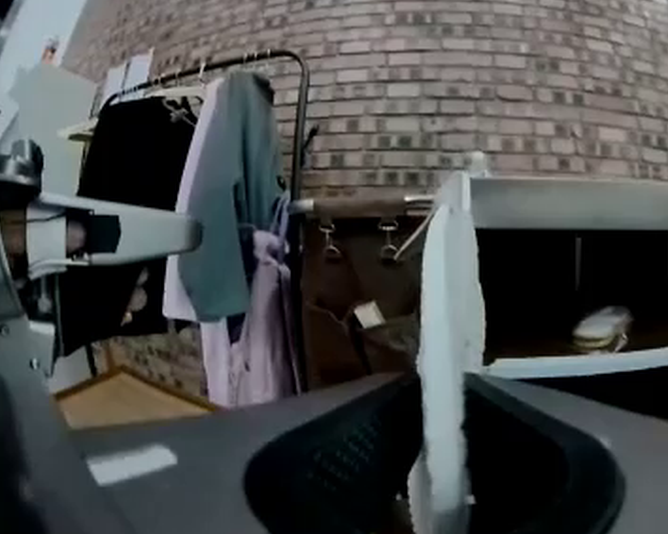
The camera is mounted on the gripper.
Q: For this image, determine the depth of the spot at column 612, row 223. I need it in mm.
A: 273 millimeters.
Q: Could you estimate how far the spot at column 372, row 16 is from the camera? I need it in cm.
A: 81.7 centimeters.
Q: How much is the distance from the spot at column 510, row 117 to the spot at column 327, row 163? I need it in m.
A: 0.620 meters.
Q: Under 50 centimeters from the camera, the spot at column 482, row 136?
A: No.
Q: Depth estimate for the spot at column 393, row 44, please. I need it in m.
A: 0.802 meters.
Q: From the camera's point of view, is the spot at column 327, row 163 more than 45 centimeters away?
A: Yes.
